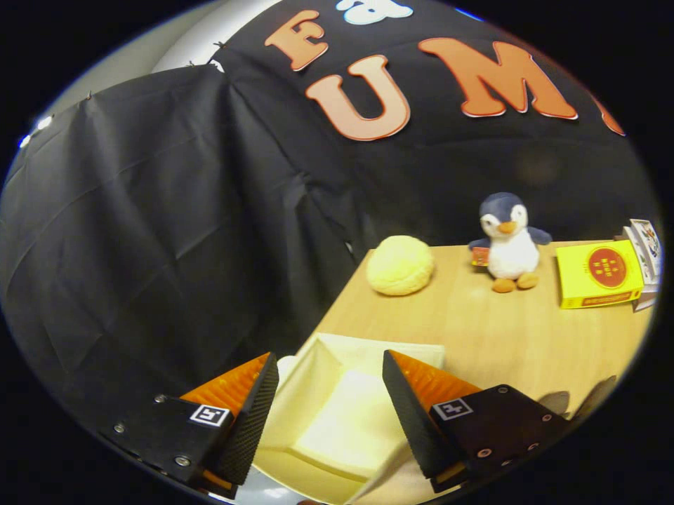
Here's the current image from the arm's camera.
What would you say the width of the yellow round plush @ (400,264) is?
around 157 mm
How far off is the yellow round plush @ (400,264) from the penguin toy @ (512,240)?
around 262 mm
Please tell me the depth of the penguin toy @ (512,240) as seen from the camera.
around 359 mm
